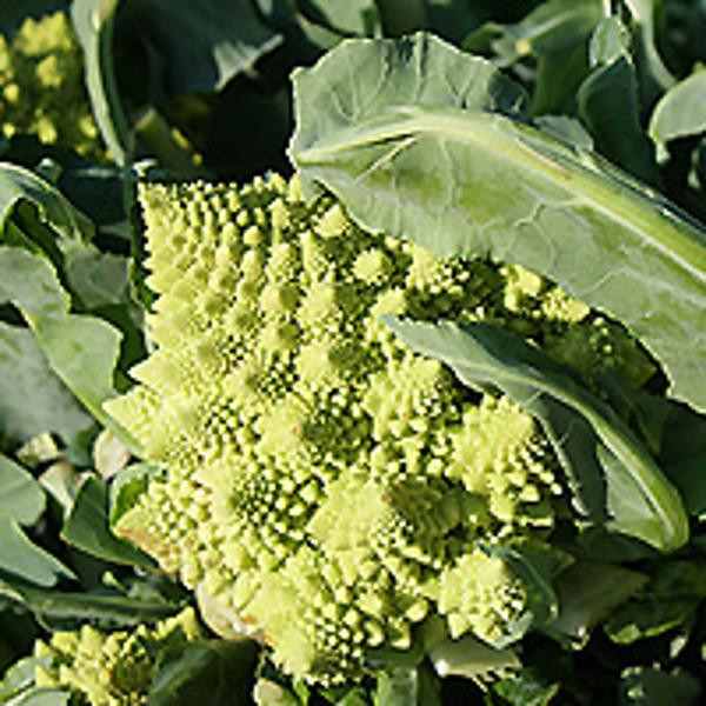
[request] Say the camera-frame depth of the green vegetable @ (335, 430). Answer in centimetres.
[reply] 51.4 cm
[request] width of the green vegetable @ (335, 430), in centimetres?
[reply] 17.1 cm
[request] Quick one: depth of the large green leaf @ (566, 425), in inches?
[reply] 19.3 in
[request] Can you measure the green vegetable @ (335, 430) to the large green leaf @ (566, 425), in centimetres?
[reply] 7.1 cm
